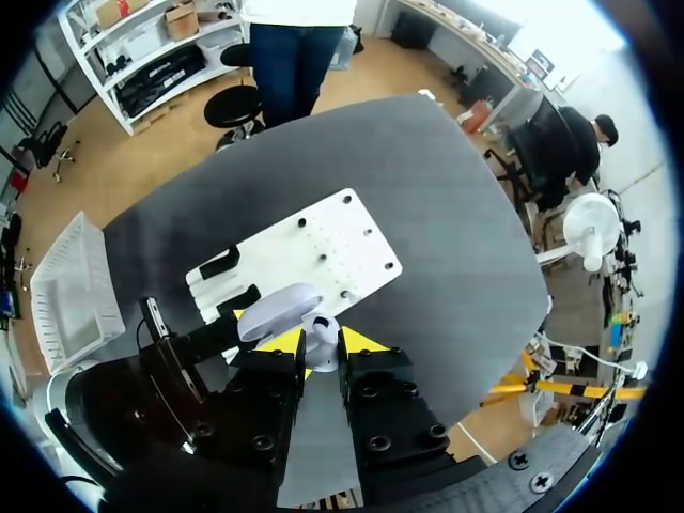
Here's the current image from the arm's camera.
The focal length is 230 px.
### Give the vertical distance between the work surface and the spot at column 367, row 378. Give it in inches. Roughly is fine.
Approximately 9 in

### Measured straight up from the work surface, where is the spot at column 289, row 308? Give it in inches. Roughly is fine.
Approximately 8 in

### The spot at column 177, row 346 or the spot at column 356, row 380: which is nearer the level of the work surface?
The spot at column 177, row 346

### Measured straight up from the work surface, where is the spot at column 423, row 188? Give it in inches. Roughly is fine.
Approximately 0 in

